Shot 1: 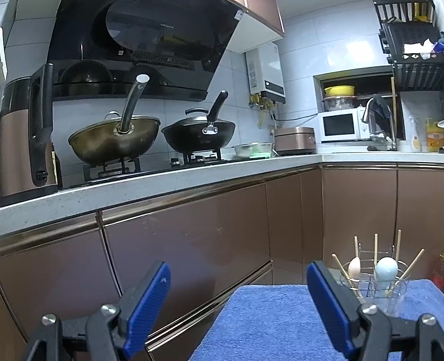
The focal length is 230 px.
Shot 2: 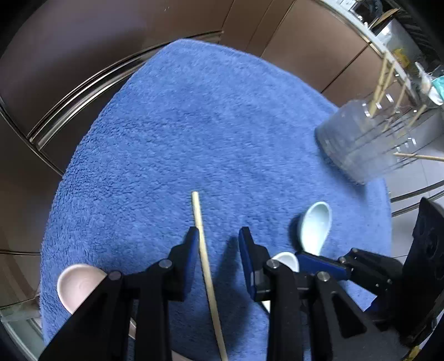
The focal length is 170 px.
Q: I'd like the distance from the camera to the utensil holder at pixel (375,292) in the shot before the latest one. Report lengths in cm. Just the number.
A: 30.7
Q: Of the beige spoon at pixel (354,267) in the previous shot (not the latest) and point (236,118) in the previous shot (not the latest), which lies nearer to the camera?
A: beige spoon at pixel (354,267) in the previous shot (not the latest)
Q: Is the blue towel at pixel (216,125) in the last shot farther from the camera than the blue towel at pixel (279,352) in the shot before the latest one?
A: No
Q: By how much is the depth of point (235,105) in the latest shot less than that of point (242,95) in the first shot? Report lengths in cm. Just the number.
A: 140.8
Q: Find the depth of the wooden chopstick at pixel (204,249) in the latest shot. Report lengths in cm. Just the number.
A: 12.6
